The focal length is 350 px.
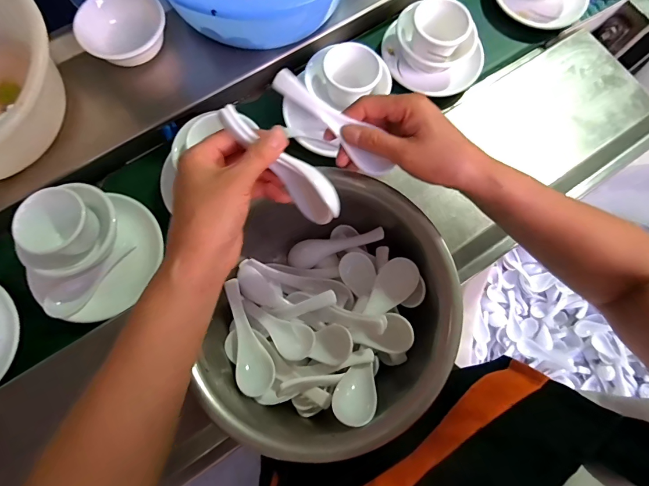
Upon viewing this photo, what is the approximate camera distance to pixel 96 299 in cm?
43.2

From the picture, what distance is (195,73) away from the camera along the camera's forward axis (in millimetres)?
535

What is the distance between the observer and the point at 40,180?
47.1 cm

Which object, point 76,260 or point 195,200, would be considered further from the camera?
point 76,260

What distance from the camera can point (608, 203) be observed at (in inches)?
32.09

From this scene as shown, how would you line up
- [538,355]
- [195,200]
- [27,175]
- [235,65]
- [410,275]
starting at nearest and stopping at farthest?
[195,200]
[410,275]
[27,175]
[235,65]
[538,355]

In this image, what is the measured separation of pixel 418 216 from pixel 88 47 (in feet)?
1.515

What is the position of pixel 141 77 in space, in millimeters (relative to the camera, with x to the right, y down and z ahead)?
(-269, -244, 515)

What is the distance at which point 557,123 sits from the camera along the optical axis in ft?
1.822

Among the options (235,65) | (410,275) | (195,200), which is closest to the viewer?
(195,200)

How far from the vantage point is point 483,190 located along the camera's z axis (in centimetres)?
29.0

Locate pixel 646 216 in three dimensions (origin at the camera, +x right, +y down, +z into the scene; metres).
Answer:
(0.752, -0.062, 0.819)

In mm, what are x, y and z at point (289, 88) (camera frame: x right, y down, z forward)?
(-27, -121, 275)

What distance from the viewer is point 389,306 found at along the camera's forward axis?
0.347 m

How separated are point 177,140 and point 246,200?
0.227 m

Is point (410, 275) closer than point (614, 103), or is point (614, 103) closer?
point (410, 275)

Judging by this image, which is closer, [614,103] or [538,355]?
[614,103]

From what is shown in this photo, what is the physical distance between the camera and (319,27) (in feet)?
1.681

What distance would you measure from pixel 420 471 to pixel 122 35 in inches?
23.51

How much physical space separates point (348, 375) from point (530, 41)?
58.8 centimetres

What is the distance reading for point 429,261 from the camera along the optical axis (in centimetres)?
32.7

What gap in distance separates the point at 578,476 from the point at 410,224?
210 mm

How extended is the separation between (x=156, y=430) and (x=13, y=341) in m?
0.317
